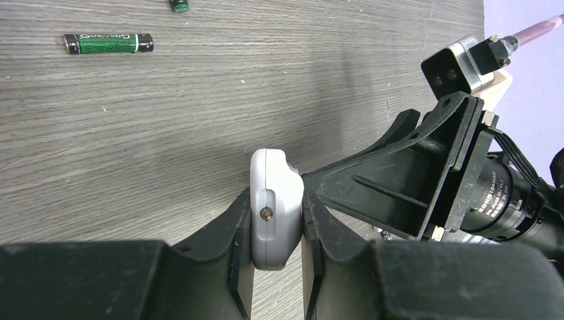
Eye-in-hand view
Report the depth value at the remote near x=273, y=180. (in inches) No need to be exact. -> About 4 in
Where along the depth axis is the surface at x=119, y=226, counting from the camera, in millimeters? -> About 169 mm
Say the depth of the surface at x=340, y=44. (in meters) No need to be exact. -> About 0.29 m
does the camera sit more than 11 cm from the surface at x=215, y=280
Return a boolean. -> False
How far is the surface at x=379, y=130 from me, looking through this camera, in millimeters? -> About 340 mm
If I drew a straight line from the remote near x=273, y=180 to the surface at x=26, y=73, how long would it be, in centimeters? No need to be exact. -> About 14 cm
